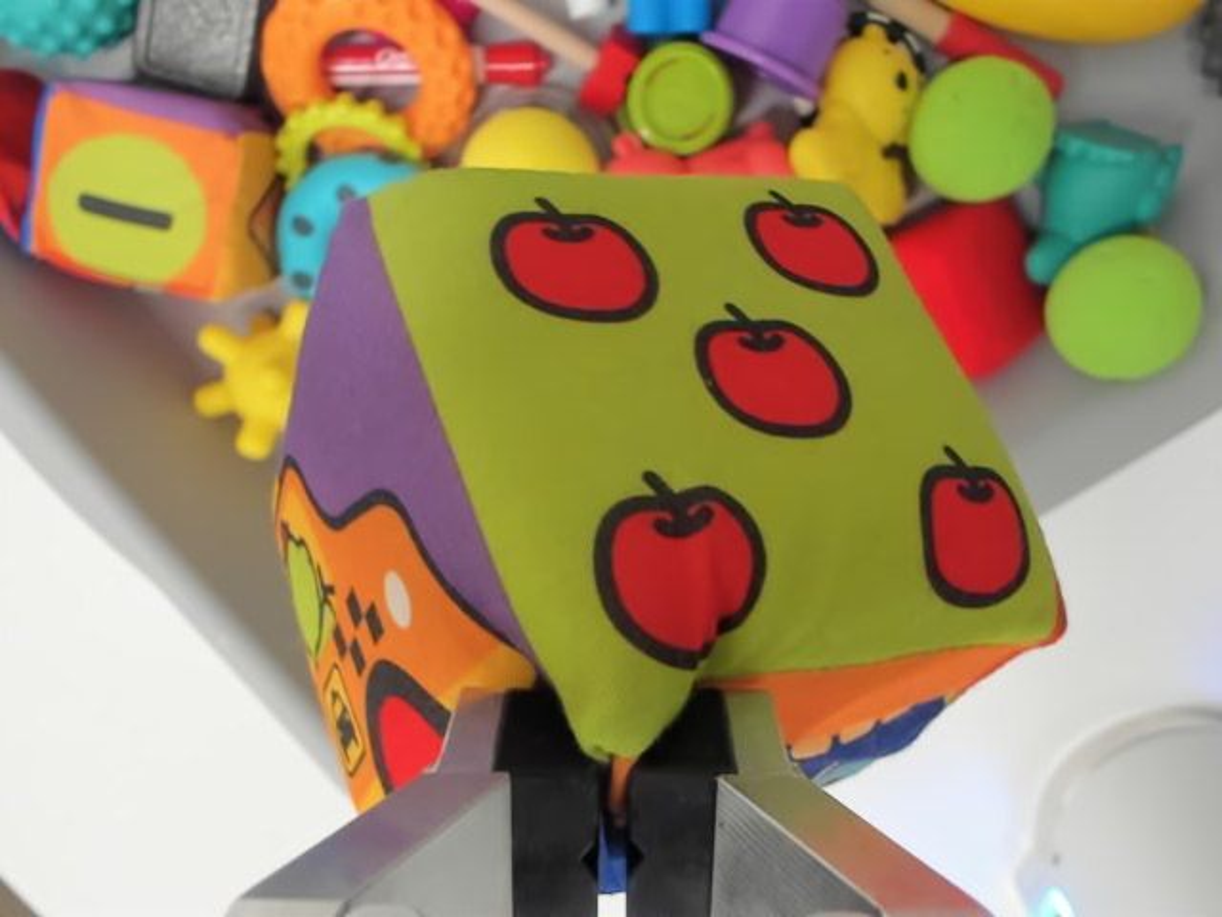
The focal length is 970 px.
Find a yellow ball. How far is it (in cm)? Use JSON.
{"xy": [520, 138], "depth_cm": 40.8}
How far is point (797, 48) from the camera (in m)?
0.406
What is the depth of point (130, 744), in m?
0.567
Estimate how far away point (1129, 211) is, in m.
0.421
